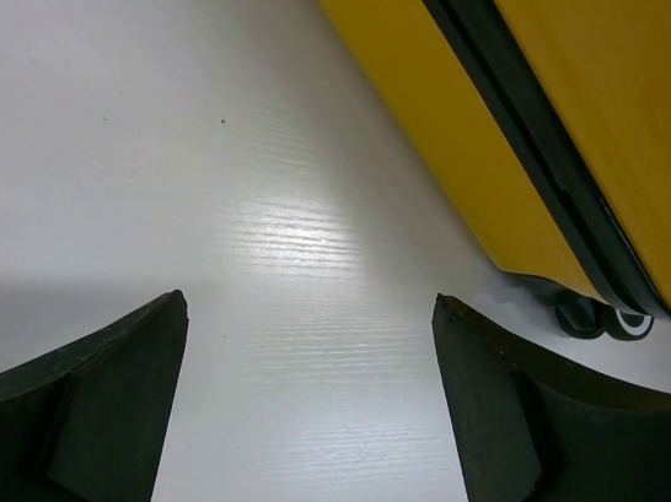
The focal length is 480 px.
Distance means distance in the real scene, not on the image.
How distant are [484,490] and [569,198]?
0.175 meters

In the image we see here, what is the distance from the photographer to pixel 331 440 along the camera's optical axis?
320 millimetres

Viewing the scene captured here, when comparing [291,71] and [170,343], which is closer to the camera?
[170,343]

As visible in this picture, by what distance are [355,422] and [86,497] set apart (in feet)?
0.845

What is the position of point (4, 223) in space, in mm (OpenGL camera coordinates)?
(-173, 14, -249)

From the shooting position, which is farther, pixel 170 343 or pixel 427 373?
pixel 427 373

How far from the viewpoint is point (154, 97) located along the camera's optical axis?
277mm

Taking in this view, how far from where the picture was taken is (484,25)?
198mm

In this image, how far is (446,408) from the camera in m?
0.354

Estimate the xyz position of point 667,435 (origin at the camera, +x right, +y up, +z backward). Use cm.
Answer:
(3.4, -1.9, -4.9)

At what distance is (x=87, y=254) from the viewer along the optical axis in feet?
0.867

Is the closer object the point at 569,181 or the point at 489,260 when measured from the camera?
the point at 569,181

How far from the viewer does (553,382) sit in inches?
3.16

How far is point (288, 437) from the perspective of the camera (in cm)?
30.8

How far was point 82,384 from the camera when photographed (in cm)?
8.5

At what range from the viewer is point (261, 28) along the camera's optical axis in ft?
0.987

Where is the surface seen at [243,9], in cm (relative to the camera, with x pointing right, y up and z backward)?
(-5.7, 15.1, -29.7)

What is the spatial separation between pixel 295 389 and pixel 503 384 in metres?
0.234

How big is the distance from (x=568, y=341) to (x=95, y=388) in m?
0.396

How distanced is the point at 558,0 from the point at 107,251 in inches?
9.69

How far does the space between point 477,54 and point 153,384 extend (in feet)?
0.618

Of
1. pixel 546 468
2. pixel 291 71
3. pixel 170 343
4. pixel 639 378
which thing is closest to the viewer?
pixel 546 468

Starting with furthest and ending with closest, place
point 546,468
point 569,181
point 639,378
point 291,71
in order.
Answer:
point 639,378
point 291,71
point 569,181
point 546,468
